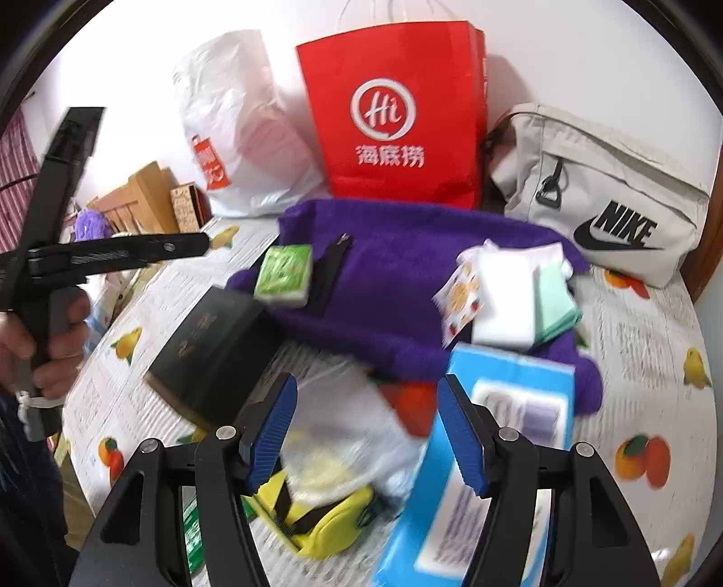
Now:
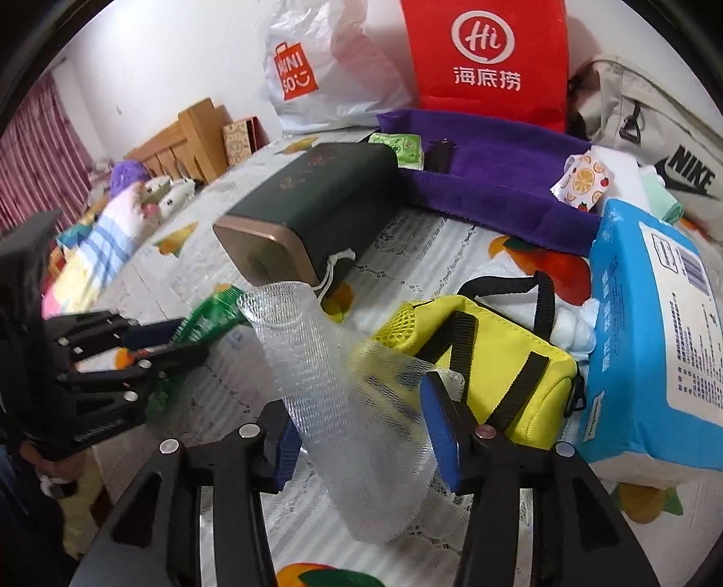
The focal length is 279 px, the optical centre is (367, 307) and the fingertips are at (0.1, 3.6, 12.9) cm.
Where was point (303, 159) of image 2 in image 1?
[195, 316]
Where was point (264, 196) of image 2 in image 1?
[169, 359]
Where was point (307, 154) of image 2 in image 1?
[201, 306]
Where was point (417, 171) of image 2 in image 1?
[293, 311]
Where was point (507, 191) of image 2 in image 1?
[363, 339]
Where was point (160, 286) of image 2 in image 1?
[120, 394]
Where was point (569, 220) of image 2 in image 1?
[420, 361]
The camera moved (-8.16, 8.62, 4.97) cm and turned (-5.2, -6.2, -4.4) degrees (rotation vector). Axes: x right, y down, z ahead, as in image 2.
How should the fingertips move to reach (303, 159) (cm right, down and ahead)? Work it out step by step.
In image 1: (195, 316)
Lens distortion: too large to triangulate
Depth by eye ≈ 18.8 cm
Right of the camera ≈ -4.9 cm
Down from the camera ≈ -11.3 cm
Offset = (right, down, depth) − fingertips = (-4.9, -11.3, 18.8) − (0.1, 3.6, 12.9) = (-5.0, -14.9, 5.9) cm
Would the fingertips close on that exact spot? no
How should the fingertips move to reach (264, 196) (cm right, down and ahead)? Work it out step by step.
In image 1: (169, 359)
Lens distortion: too large to triangulate
Depth by eye ≈ 16.1 cm
Right of the camera ≈ -6.7 cm
Down from the camera ≈ -7.2 cm
Offset = (right, down, depth) − fingertips = (-6.7, -7.2, 16.1) − (0.1, 3.6, 12.9) = (-6.8, -10.8, 3.2) cm
Would the fingertips close on that exact spot? no
